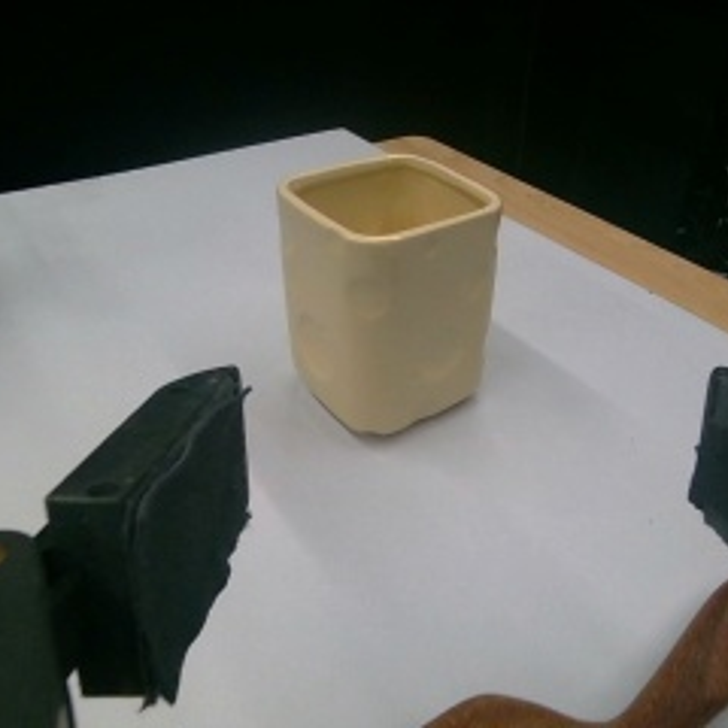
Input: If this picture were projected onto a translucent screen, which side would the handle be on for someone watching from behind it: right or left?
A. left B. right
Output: A
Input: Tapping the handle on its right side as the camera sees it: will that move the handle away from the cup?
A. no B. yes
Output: A
